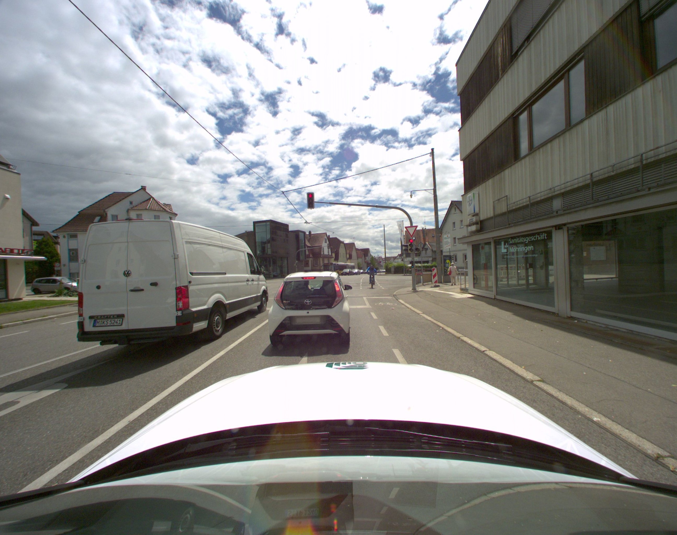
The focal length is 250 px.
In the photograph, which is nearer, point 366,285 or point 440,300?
point 440,300

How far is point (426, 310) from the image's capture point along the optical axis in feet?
28.0

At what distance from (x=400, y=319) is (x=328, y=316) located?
346cm

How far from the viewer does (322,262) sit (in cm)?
6341

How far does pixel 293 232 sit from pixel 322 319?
49144 mm

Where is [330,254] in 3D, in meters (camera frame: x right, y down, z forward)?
(-3.47, -3.25, 69.02)

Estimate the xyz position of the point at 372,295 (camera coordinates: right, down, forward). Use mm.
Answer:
(1612, 1601, 13780)

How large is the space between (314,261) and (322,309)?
58.4 meters

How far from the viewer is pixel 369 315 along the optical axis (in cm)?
783

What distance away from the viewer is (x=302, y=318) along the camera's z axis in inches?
190

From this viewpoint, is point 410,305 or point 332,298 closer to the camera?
point 332,298

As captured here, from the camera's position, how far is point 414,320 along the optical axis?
727 centimetres

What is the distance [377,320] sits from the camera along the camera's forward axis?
23.9 ft

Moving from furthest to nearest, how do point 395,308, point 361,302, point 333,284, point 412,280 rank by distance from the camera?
1. point 412,280
2. point 361,302
3. point 395,308
4. point 333,284

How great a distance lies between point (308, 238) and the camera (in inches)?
2597

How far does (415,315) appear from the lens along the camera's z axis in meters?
8.16

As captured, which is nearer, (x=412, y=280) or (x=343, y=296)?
(x=343, y=296)

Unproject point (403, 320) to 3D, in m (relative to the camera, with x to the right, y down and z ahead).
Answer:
(1.77, 1.56, 7.42)

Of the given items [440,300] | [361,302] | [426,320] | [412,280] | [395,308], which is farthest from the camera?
[412,280]

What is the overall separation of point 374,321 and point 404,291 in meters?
8.67

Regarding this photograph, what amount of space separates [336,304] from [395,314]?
12.4ft

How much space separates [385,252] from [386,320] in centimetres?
5123

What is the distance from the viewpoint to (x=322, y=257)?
209 ft
